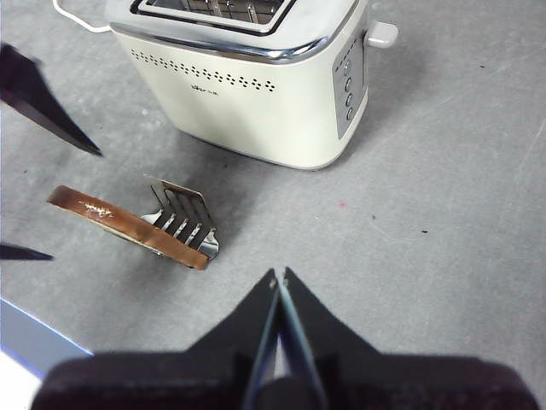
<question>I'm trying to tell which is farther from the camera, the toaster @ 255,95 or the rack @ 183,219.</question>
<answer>the rack</answer>
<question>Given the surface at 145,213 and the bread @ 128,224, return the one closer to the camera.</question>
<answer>the bread @ 128,224</answer>
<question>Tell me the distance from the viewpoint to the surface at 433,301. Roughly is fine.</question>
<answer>37 cm</answer>
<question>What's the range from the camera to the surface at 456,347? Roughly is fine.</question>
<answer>34 cm</answer>
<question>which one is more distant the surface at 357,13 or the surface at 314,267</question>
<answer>the surface at 314,267</answer>
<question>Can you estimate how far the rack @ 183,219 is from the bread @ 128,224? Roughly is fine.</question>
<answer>15 cm</answer>
